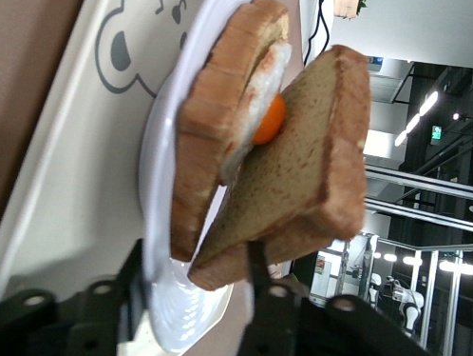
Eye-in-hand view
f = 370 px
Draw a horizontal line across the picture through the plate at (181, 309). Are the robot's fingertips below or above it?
above
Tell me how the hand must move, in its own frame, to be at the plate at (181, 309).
left 0.4 inches; down 1.0 inches; forward 0.6 inches
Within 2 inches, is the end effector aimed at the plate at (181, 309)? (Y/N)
Y
